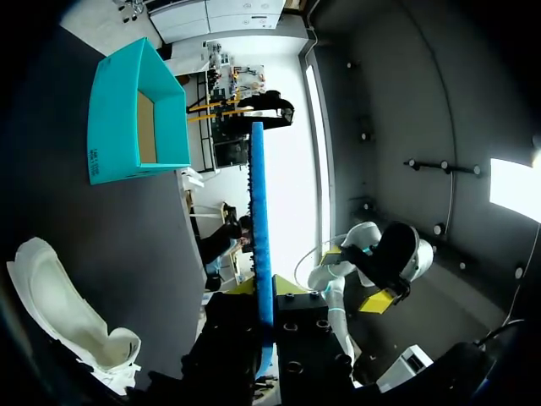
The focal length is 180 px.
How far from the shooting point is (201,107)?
2.17m

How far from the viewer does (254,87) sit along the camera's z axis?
8.948 ft

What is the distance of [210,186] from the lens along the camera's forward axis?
9.776ft

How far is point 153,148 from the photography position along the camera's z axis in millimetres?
521

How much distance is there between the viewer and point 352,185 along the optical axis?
3068 mm

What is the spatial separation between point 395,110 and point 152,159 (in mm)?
2872

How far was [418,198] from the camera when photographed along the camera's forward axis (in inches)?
70.29

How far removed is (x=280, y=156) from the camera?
3090 millimetres

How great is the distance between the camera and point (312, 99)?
265.3cm

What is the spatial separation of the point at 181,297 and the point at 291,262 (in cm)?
321.1

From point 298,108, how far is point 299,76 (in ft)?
2.50

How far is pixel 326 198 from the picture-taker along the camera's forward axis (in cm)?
309.4

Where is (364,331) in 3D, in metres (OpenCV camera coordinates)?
(2.285, 2.949, 3.036)

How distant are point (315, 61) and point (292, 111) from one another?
64.56 inches

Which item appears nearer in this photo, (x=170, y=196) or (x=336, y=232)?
(x=170, y=196)

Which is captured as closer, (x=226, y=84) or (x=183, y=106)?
(x=183, y=106)

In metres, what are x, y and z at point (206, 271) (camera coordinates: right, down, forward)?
(-0.795, 0.827, 2.088)

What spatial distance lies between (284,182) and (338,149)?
116.4 centimetres

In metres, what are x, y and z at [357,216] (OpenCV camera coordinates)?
(1.648, 0.164, 3.049)

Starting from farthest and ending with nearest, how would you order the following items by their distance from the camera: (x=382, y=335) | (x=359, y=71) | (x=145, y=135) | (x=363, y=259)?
(x=382, y=335) > (x=359, y=71) > (x=145, y=135) > (x=363, y=259)

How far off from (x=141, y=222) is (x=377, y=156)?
10.421 feet

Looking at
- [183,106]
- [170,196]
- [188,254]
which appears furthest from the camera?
[188,254]

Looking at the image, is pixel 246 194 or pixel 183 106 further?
pixel 246 194
